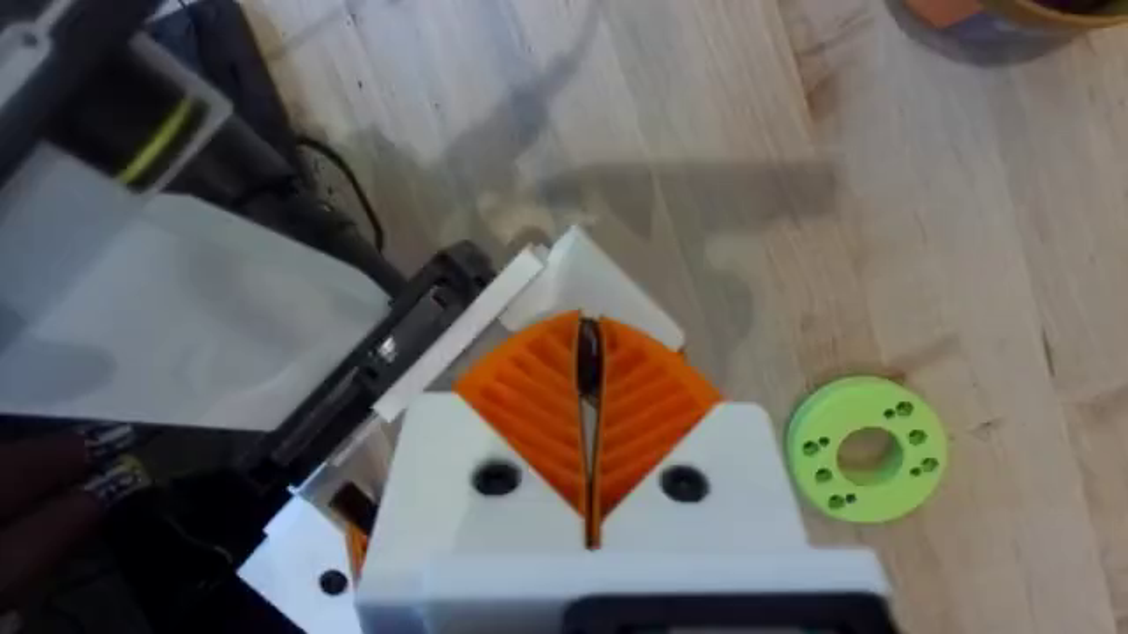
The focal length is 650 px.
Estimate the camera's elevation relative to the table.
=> 38.8 cm
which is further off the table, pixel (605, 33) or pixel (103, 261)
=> pixel (103, 261)
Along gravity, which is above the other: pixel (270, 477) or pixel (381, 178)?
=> pixel (270, 477)
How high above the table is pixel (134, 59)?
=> 28.7 cm
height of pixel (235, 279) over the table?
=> 23.9 cm
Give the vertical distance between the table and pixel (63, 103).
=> 29.5 cm
